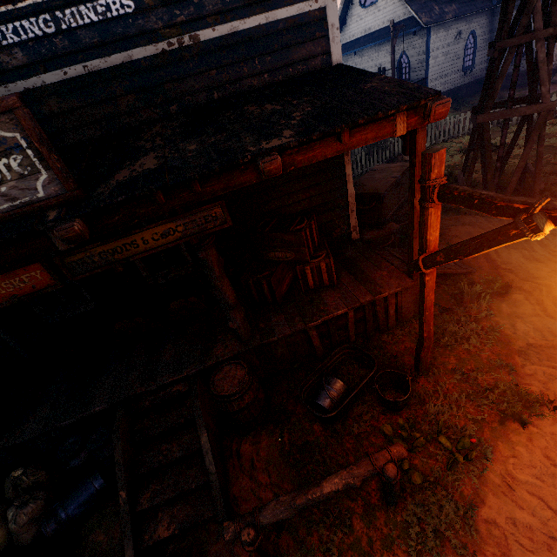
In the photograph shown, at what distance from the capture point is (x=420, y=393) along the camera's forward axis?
4.06 m

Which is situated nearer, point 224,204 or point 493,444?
point 224,204

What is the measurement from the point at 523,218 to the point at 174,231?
324 centimetres

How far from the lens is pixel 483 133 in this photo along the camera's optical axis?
703cm

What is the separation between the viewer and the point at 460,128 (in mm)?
13703

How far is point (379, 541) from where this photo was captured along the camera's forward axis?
9.99 feet

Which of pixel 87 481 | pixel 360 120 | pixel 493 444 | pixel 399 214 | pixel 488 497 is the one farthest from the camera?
pixel 399 214

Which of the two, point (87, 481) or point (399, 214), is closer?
point (87, 481)

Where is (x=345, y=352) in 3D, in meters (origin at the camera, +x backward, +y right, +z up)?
(-4.86, 1.18, -1.28)

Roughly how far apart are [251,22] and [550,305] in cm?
665

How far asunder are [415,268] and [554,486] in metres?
2.80

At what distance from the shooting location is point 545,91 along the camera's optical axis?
6219 millimetres

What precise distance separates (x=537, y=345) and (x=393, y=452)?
333cm

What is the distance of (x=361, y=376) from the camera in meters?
4.68

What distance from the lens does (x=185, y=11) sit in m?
3.77

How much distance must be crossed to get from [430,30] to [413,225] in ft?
69.9

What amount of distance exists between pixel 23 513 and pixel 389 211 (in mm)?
8476

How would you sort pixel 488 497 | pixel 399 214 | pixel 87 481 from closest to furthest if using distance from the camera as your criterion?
pixel 488 497, pixel 87 481, pixel 399 214

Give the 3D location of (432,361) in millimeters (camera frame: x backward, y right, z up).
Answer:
(-4566, 2533, -1363)

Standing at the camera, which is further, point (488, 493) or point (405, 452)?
point (488, 493)

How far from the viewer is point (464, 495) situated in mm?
3168

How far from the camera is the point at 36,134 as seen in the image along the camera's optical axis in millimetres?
2436

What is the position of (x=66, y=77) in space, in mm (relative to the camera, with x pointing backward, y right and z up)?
(-3754, -2856, 2704)
